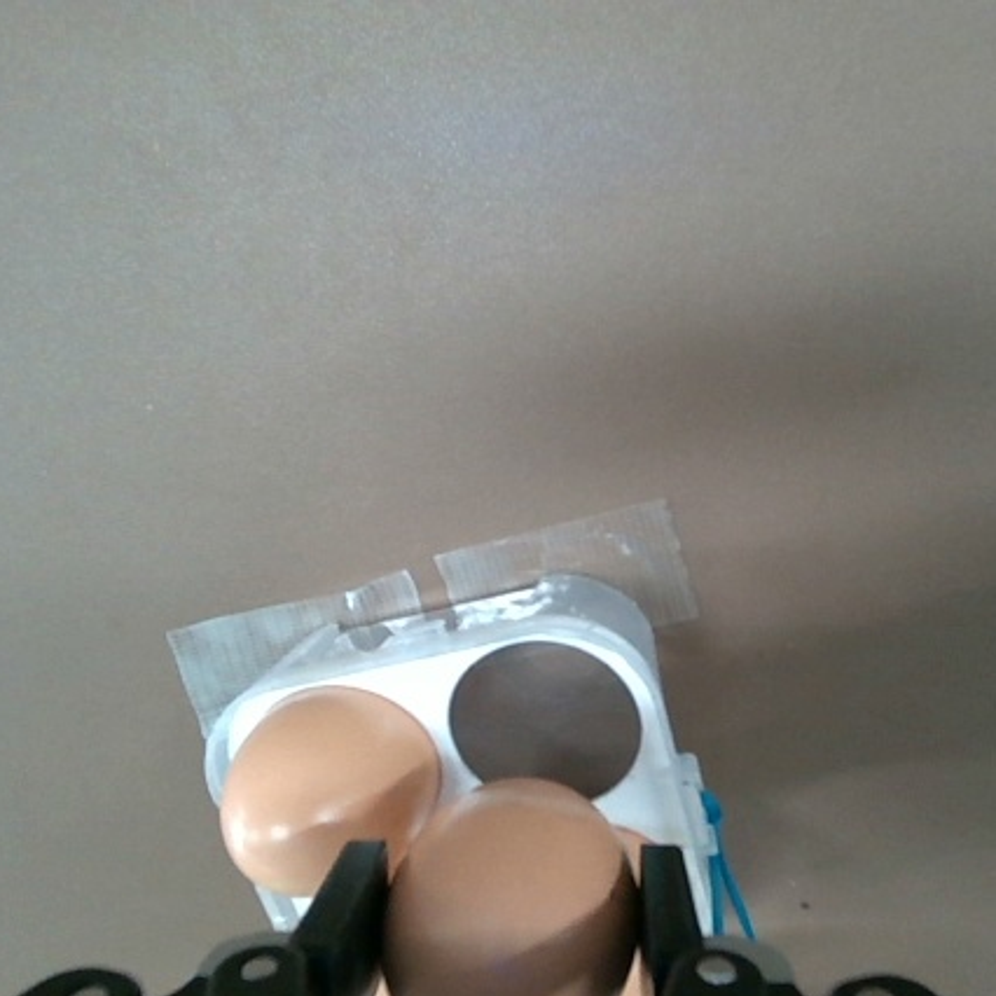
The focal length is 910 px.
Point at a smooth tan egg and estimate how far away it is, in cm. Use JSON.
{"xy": [340, 765], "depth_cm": 18.2}
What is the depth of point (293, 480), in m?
0.218
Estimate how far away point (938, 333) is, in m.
0.195
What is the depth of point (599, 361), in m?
0.203
